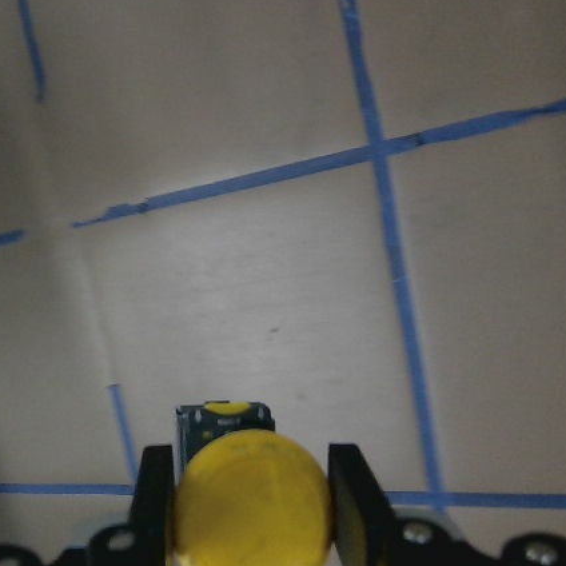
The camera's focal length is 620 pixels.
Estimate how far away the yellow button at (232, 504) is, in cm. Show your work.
Actual span ≈ 3.5 cm
Opposite edges: (175, 504), (330, 504)
Apparent span = 330 − 175 = 155 px
Depth = focal length × actual span ÷ apparent span = 620 × 3.5 ÷ 155 = 14.0 cm
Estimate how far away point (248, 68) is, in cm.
41.7
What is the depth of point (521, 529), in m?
0.40
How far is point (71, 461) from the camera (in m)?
0.57
